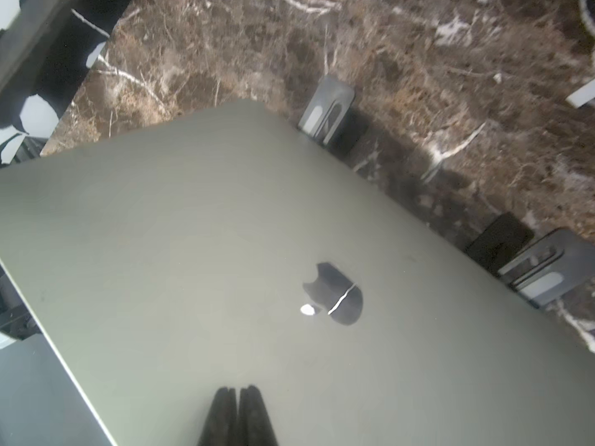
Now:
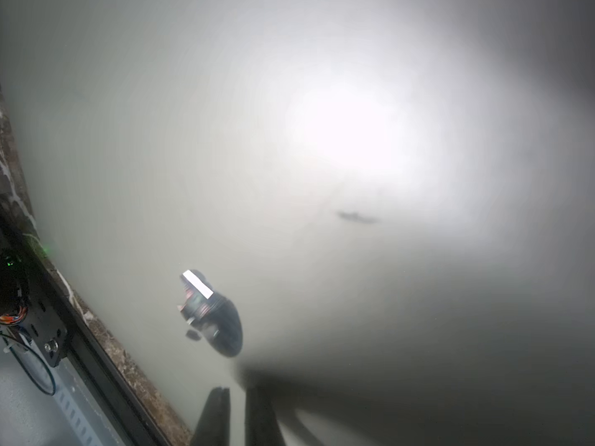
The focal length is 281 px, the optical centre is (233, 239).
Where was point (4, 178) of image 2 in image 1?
hidden
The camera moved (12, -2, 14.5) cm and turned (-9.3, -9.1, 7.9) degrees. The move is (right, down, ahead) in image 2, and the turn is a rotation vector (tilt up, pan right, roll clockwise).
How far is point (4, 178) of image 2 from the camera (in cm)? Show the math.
Match in image 1: hidden, so can't triangulate
Estimated depth ≈ 31.2 cm
